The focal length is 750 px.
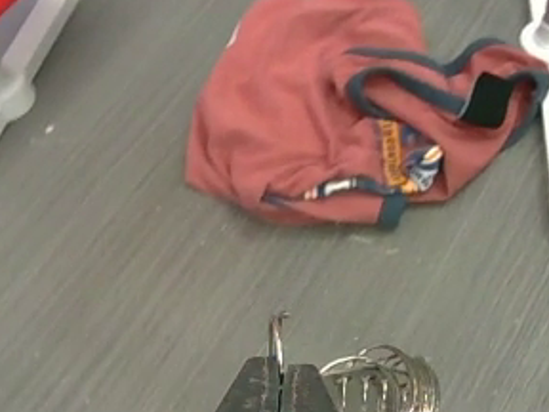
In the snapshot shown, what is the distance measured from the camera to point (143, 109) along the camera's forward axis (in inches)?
27.87

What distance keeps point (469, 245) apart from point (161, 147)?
0.285m

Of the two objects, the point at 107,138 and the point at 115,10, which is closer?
the point at 107,138

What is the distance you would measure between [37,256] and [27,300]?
0.141 ft

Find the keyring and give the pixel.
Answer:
(382, 386)

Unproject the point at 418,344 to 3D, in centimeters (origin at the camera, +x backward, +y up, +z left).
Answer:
(-50.5, -9.5, -9.9)

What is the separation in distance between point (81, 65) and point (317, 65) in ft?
0.858

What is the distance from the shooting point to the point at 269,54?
669mm

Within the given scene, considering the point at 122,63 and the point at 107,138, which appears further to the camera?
the point at 122,63

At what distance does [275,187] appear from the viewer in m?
0.563

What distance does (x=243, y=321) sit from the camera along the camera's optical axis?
54.4 cm

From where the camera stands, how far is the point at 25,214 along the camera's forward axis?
0.651 metres

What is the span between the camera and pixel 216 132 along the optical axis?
0.625 meters

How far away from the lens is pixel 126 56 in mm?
761

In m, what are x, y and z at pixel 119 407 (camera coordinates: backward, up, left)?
(-0.518, -0.142, 0.110)

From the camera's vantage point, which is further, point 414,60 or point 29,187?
point 29,187

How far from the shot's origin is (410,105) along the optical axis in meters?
0.590

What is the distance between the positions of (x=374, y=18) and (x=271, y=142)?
161 millimetres
